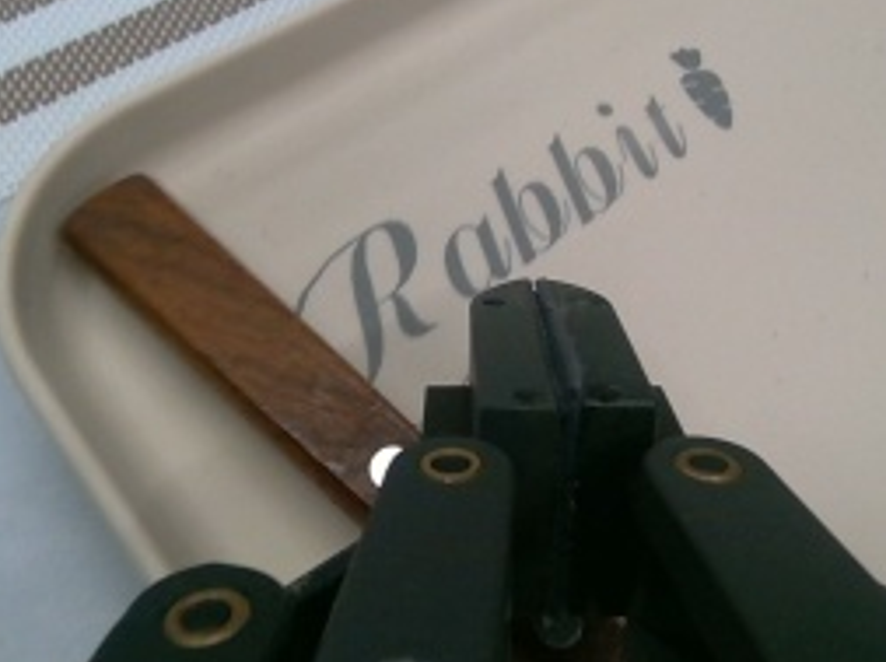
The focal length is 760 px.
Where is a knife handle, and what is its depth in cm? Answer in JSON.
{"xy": [218, 320], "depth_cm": 11.2}
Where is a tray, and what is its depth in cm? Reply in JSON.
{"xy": [852, 267], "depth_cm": 13.2}
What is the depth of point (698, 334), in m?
0.124
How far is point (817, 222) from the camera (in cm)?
13.5
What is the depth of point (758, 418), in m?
0.119
